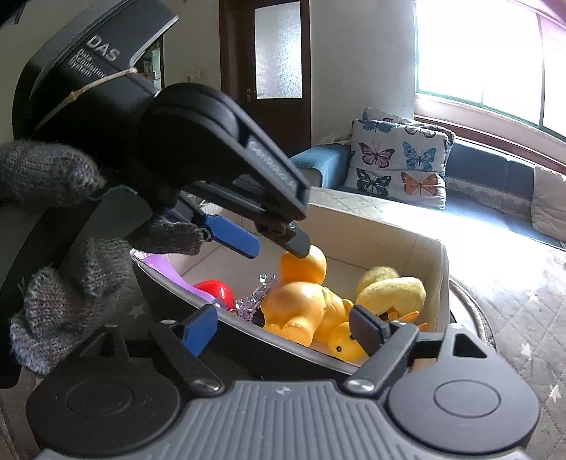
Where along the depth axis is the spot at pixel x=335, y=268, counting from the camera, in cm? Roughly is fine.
32cm

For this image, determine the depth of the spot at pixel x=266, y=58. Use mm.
2005mm

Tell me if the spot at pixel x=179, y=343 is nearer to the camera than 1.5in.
no

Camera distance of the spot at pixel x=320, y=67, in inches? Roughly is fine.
64in

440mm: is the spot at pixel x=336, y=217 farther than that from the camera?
no

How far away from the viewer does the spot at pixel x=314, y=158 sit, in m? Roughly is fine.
1.27m

